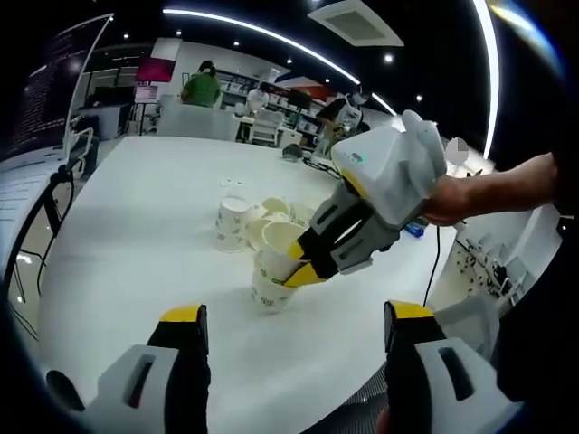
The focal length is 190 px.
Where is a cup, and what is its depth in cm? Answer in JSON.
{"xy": [233, 208], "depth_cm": 31.2}
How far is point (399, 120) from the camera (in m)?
4.608
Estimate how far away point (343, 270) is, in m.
0.180
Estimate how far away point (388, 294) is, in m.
0.375
